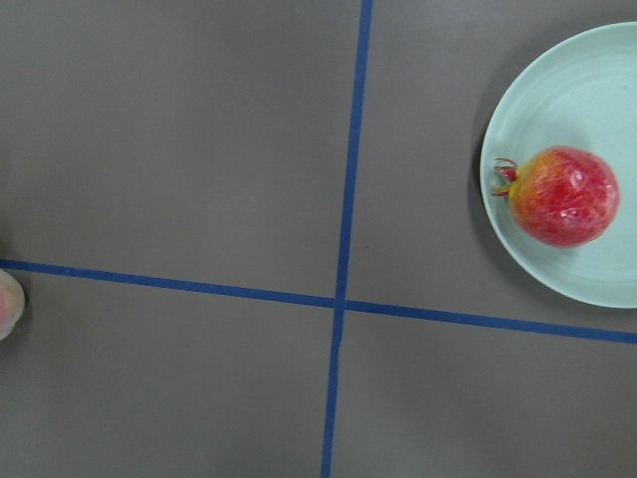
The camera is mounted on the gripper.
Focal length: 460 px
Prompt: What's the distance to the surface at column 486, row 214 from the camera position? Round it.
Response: Around 41 cm

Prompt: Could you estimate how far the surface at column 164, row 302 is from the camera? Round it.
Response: Around 47 cm

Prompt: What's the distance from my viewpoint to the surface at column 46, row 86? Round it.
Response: Around 46 cm

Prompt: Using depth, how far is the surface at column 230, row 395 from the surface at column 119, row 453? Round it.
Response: Around 15 cm

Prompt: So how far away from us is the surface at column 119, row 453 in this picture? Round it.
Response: Around 49 cm

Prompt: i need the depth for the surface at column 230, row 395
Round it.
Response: Around 47 cm

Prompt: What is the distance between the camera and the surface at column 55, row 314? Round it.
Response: Around 49 cm

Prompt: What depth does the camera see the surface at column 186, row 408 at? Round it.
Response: Around 48 cm

